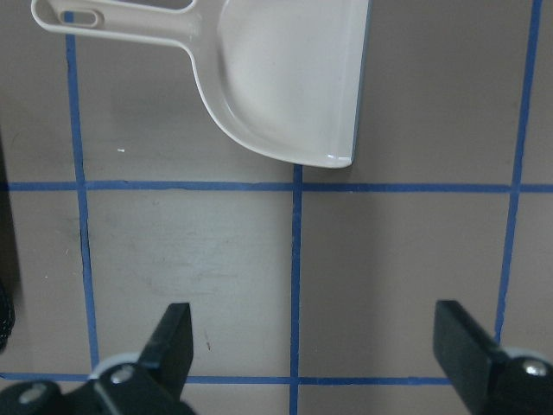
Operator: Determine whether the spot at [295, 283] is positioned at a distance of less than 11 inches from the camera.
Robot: no
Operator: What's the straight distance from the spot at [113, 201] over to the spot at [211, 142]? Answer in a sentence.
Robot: In the real scene, the spot at [113, 201] and the spot at [211, 142] are separated by 5.0 inches, point to point.
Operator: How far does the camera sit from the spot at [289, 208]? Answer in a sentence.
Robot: The spot at [289, 208] appears at a camera distance of 17.6 inches.
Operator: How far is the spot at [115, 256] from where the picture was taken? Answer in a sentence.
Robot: The z-distance from the camera to the spot at [115, 256] is 18.1 inches.
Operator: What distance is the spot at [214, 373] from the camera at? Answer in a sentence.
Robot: The estimated depth of the spot at [214, 373] from the camera is 19.1 inches.
